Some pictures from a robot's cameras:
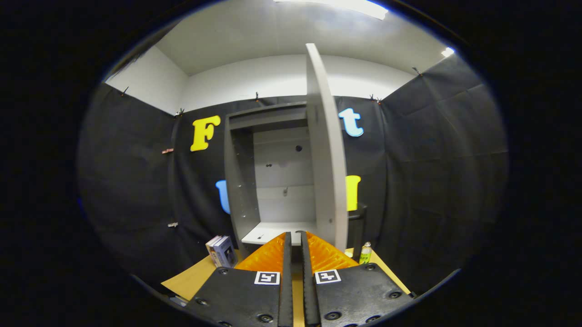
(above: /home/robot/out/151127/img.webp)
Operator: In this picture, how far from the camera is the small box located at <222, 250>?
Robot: About 61.6 cm.
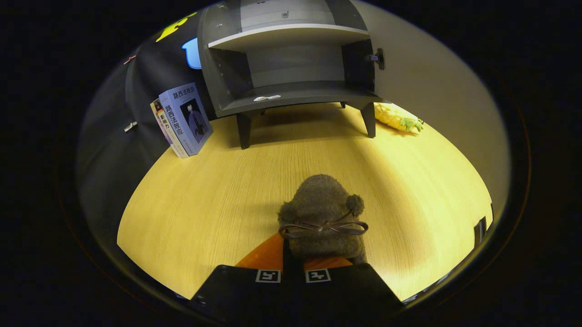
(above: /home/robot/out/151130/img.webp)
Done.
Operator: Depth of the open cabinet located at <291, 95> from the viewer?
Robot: About 28.0 cm.
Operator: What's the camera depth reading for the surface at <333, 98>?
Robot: About 25.7 cm.
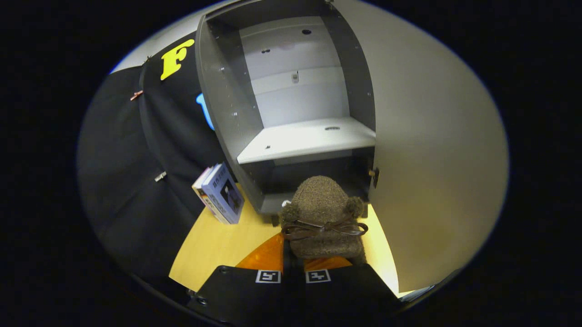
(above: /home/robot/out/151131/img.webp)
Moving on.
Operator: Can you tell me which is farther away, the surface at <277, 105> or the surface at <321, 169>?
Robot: The surface at <321, 169>.
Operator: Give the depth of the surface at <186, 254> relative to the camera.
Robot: About 40.1 cm.
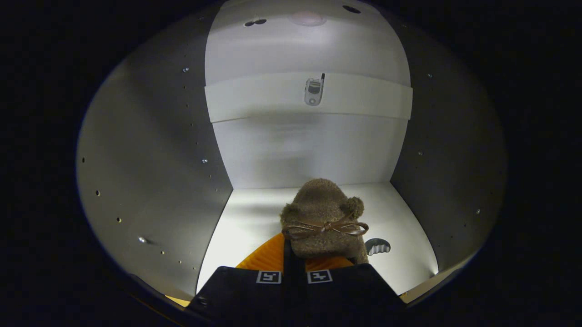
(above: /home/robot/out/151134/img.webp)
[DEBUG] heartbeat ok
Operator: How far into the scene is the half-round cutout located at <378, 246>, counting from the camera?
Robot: About 14.7 cm.
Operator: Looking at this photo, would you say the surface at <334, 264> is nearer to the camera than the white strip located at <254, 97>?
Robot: Yes.
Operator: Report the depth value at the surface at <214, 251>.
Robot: About 15.2 cm.
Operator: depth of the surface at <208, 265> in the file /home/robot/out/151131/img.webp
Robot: About 36.5 cm.
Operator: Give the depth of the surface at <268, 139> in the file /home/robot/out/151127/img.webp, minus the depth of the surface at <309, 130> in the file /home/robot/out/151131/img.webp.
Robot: 43.8 cm.
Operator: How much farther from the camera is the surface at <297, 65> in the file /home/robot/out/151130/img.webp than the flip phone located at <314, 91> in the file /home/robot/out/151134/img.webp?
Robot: 24.2 cm.
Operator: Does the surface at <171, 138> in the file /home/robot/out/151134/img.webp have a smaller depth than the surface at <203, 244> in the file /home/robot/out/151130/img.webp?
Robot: Yes.
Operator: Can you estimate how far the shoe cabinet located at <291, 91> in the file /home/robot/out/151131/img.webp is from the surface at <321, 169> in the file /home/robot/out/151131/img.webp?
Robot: About 36.3 cm.
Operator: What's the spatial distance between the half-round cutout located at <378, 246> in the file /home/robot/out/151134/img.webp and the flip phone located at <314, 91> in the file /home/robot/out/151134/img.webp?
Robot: About 25.5 cm.
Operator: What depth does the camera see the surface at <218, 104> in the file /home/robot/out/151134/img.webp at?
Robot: About 18.2 cm.
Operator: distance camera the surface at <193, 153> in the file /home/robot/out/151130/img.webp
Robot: About 38.9 cm.
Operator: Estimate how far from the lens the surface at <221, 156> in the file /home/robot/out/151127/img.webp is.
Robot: About 102.8 cm.
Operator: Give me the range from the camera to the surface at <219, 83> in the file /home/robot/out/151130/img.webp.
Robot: About 24.8 cm.
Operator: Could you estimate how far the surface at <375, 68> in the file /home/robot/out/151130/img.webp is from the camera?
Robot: About 19.7 cm.
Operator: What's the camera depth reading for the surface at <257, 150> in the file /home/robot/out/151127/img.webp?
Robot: About 84.9 cm.
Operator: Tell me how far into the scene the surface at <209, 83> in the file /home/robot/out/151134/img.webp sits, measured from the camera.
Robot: About 16.0 cm.
